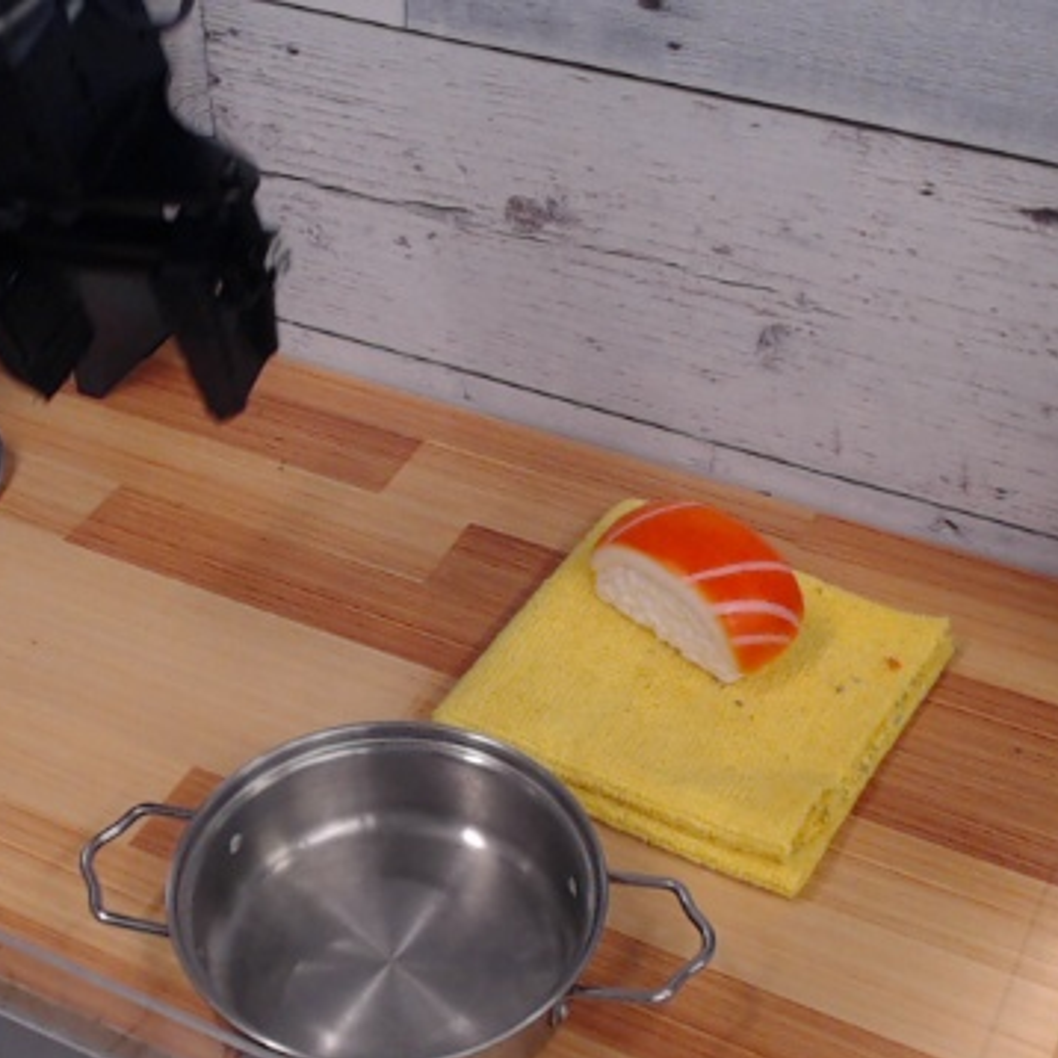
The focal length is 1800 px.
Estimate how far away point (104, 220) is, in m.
0.414
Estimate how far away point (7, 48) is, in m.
0.357
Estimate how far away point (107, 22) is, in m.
0.386
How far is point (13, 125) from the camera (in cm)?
37.8
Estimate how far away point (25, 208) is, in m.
0.395
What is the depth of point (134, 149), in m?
0.396
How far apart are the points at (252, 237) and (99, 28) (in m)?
0.054
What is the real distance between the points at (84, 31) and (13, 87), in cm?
2.3
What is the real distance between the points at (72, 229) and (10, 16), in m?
0.066
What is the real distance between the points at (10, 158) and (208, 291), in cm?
5.0
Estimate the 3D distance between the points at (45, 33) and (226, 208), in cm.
5.0
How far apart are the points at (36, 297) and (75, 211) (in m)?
0.057
